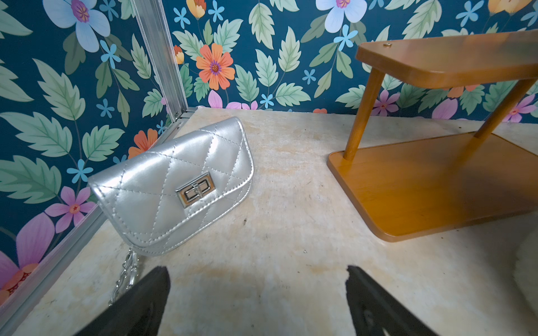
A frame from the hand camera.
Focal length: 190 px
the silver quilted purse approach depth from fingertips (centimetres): 7.4
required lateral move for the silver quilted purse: left
